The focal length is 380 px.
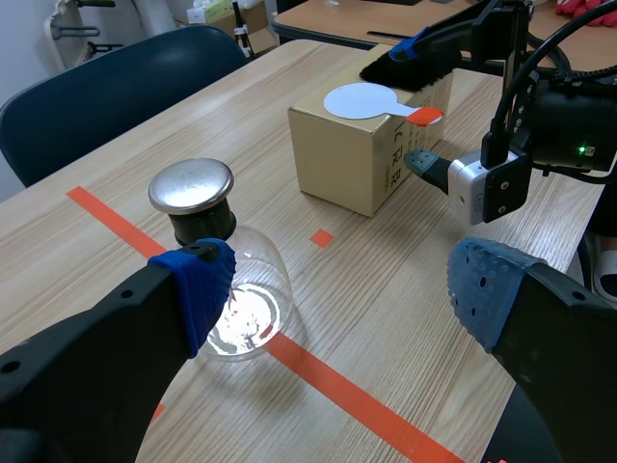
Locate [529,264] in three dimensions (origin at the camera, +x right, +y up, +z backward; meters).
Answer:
(0.053, -0.006, -0.092)

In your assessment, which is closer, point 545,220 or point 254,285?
point 254,285

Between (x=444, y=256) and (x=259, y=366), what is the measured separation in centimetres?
19.5

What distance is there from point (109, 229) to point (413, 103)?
1.169ft

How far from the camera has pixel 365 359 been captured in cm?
29.7

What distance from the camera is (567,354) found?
0.259ft

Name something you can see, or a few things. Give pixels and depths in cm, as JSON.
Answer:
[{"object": "flask", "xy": [258, 280], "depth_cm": 27.4}]

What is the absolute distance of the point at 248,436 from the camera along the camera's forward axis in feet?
0.88

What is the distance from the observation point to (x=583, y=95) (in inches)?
9.59

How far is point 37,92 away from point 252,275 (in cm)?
50.6

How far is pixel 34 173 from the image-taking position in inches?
20.68

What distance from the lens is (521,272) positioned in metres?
0.09

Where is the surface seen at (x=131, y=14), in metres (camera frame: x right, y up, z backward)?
(-0.994, 1.240, -2.070)

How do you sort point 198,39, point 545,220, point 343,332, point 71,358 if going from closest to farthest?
point 71,358, point 343,332, point 545,220, point 198,39

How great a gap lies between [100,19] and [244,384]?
2.44 m

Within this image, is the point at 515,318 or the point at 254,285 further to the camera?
the point at 254,285

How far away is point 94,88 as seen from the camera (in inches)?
23.01

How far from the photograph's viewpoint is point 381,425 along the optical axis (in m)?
0.26
